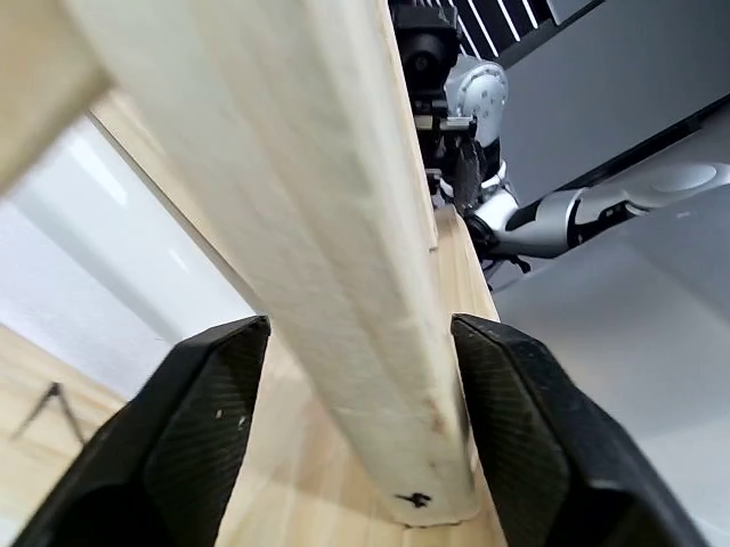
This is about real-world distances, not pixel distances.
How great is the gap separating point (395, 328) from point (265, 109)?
41 millimetres

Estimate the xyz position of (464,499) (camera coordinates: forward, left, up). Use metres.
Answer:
(0.084, -0.024, -0.049)

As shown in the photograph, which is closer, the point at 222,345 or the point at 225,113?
the point at 225,113

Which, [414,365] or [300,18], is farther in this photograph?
[414,365]

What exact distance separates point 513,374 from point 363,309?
29 mm

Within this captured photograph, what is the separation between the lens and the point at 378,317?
2.46 inches

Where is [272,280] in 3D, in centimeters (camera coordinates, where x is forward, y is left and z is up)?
(6.2, 1.7, 0.3)

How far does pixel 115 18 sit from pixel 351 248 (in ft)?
0.149

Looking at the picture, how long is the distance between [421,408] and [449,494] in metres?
0.028

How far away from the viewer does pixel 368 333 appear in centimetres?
6.5

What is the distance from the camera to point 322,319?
0.211ft

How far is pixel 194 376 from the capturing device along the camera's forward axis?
2.46 inches

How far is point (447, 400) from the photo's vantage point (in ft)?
0.235

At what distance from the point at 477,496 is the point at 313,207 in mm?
79

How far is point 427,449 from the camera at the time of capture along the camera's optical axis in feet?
0.252

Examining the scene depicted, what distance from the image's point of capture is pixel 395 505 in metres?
0.089

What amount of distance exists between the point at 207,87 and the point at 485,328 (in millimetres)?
65

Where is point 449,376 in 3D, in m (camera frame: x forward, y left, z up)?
(0.072, -0.018, -0.017)

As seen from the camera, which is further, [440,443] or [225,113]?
[440,443]

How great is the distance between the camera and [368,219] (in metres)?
0.055

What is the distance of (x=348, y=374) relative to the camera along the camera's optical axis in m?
0.070
